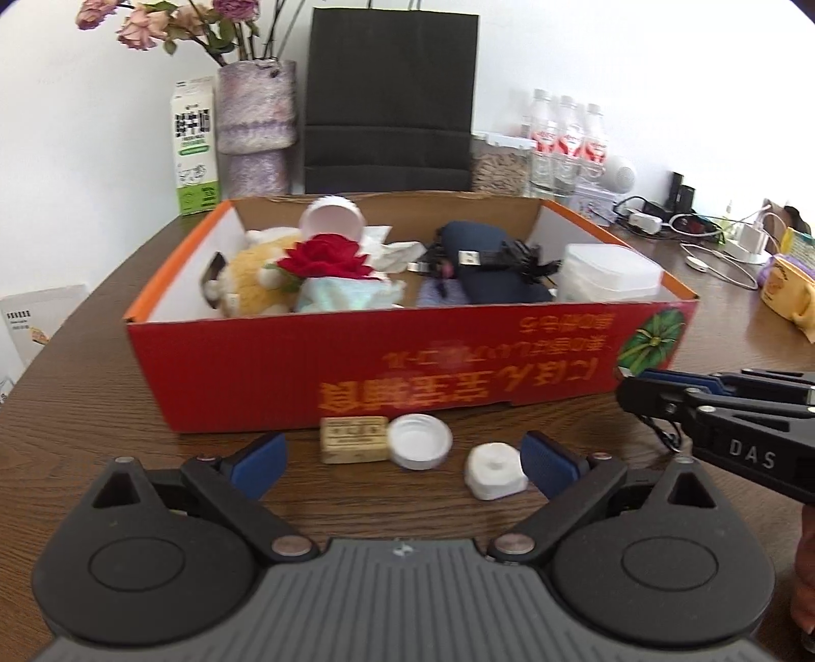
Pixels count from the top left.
Taking min over x of the image's centre point and the milk carton at pixel (x=193, y=100), which would be picked, the centre or the object? the object
A tally swapped the sizes of the two items. Which item, the yellow eraser or the milk carton at pixel (x=193, y=100), did it record as the small one? the milk carton
For a product photo, which of the milk carton at pixel (x=193, y=100) or the yellow eraser would fit in the smaller light tent? the yellow eraser
